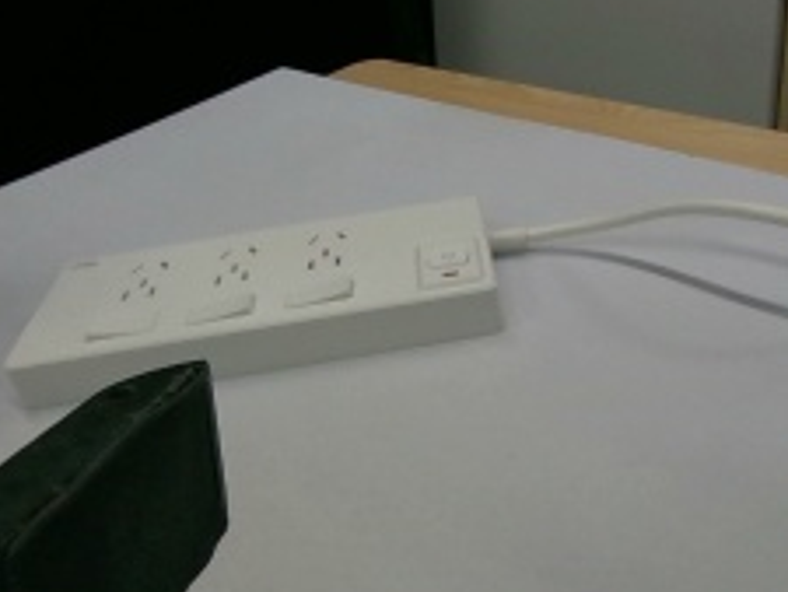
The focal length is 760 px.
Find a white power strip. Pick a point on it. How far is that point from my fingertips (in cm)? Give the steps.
Where the fingertips would meet: at (570, 380), depth ≈ 11.2 cm
White power strip: at (323, 292), depth ≈ 33.3 cm
Ahead = object depth - fingertip depth = 33.3 - 11.2 = 22.1 cm
Right of the fingertips ≈ -9.0 cm
Down from the fingertips ≈ -2.5 cm
Straight-line distance = √(ahead² + right² + down²) = √(22.1² + (-9.0)² + (-2.5)²) = 24.0 cm
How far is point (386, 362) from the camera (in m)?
0.329
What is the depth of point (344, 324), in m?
0.325
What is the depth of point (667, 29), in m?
1.506
